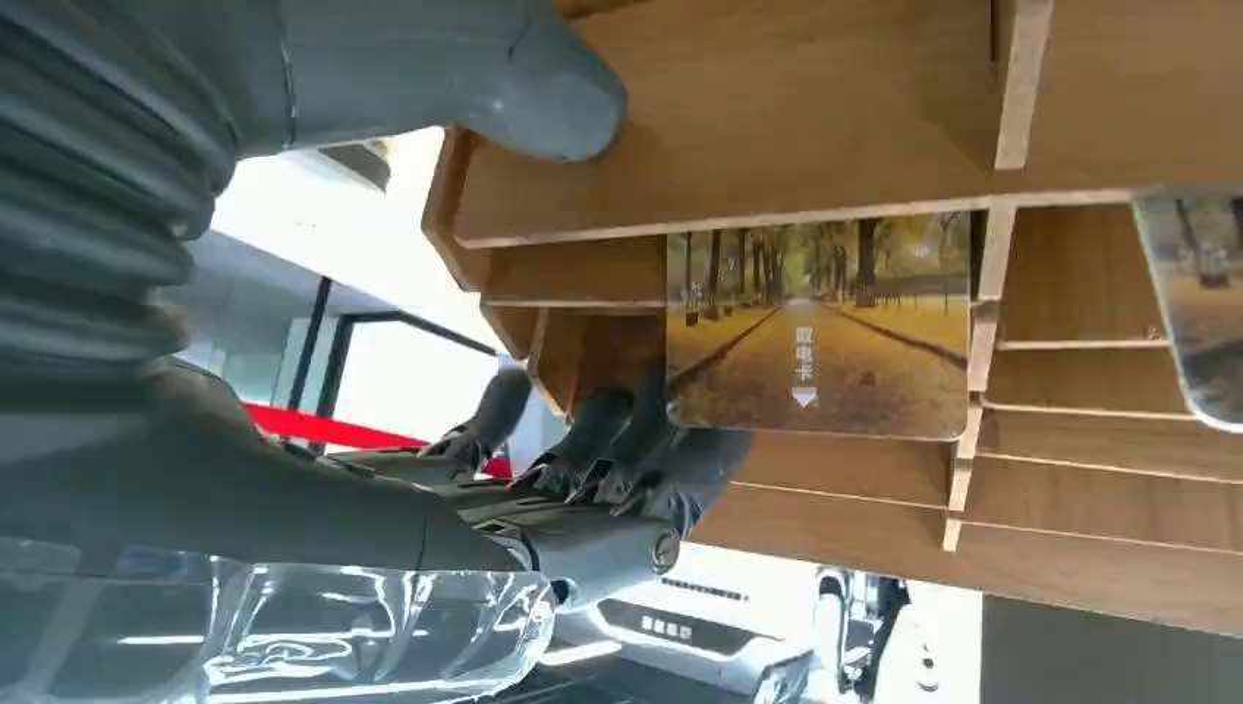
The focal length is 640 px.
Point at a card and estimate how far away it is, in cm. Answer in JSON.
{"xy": [817, 330], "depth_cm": 12.2}
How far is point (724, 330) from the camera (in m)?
0.129
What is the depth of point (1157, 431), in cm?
13.0
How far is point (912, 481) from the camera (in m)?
0.169
